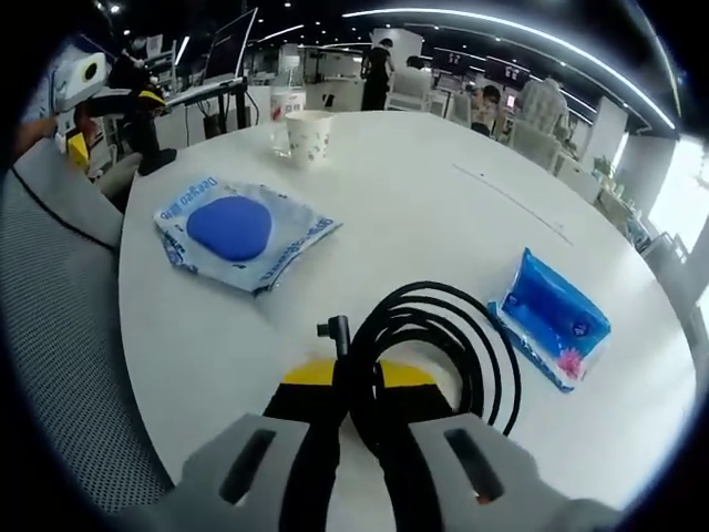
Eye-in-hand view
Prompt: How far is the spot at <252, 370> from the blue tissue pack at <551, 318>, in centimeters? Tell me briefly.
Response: About 24.8 centimetres.

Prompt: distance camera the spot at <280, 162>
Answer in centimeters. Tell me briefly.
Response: 33.7 centimetres or so.

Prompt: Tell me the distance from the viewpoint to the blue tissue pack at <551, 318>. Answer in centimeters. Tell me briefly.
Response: 15.7 centimetres or so.

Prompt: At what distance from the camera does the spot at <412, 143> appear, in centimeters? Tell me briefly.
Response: 48.0 centimetres or so.

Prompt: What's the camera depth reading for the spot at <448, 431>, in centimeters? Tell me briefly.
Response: About 5.1 centimetres.

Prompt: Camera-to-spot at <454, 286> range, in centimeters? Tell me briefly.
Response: Its depth is about 19.7 centimetres.

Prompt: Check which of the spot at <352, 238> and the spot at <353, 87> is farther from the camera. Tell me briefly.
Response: The spot at <353, 87> is more distant.

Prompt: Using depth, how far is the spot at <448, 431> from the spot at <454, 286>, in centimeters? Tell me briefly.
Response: Roughly 16.0 centimetres.

